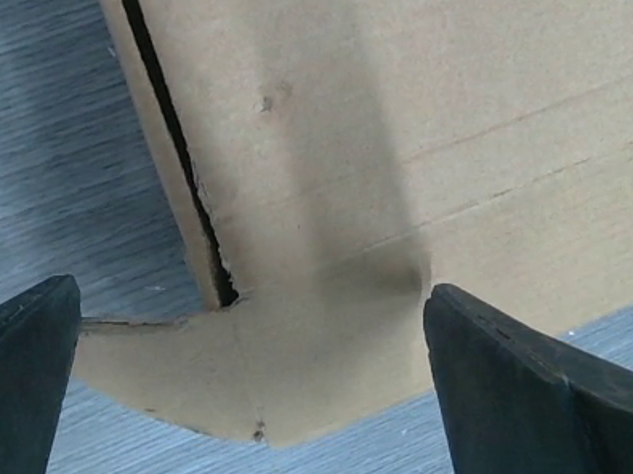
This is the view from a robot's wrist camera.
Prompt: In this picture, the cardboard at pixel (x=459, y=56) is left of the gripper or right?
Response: Right

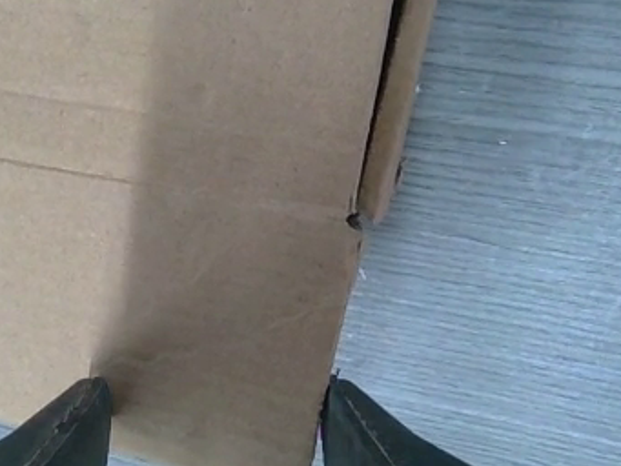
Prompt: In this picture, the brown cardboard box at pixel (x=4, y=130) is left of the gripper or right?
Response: Left

